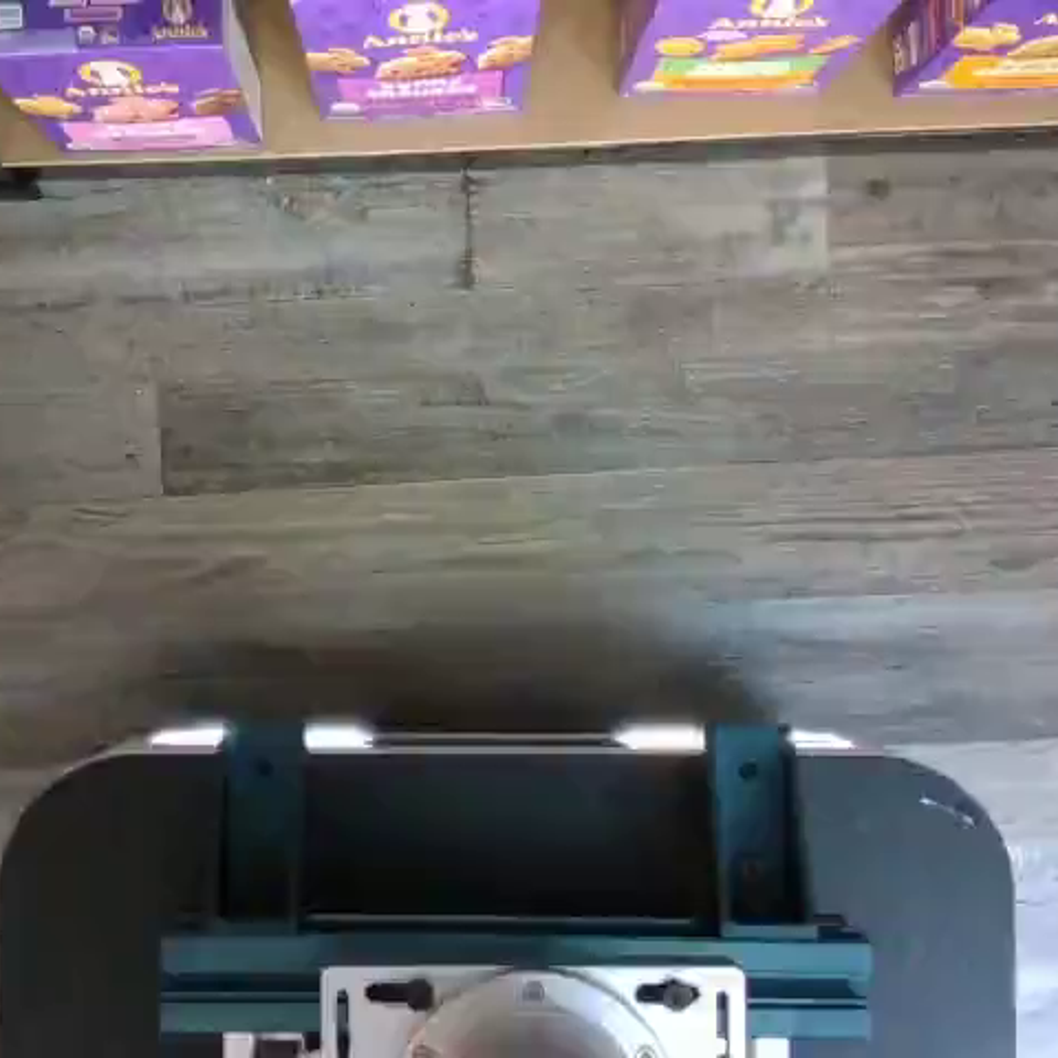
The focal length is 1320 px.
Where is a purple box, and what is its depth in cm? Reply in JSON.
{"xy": [382, 56], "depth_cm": 80.7}
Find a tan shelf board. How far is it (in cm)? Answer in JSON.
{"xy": [574, 109], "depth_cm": 92.4}
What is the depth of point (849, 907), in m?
0.645
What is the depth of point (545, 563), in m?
0.987
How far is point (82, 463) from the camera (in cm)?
99.9
